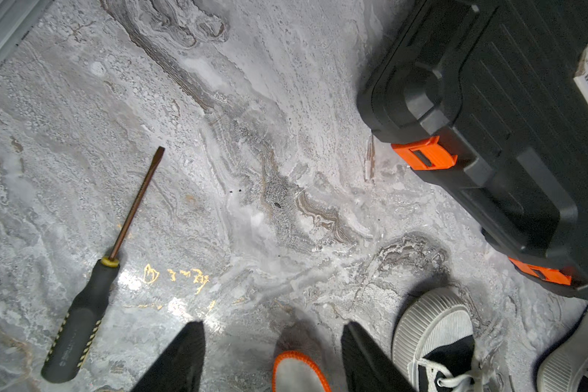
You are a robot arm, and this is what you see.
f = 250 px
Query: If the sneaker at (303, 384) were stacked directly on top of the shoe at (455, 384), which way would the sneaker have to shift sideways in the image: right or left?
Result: right
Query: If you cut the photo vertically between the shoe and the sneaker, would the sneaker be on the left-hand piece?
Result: yes
